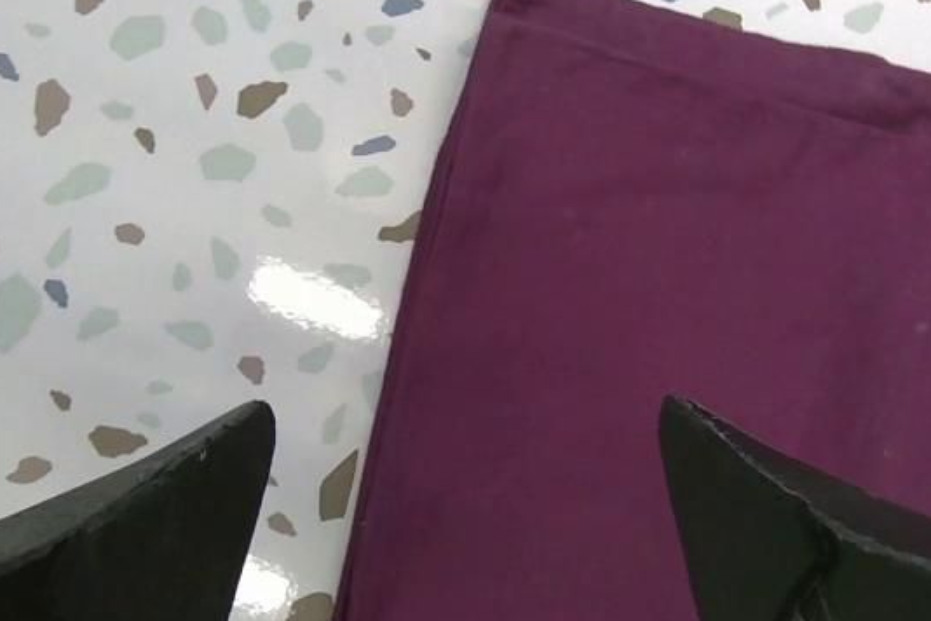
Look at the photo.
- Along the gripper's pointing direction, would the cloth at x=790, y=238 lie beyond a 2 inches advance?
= yep
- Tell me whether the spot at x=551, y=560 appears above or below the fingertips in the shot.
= below
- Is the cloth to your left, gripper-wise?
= nope
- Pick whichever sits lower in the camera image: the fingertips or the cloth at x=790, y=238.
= the fingertips
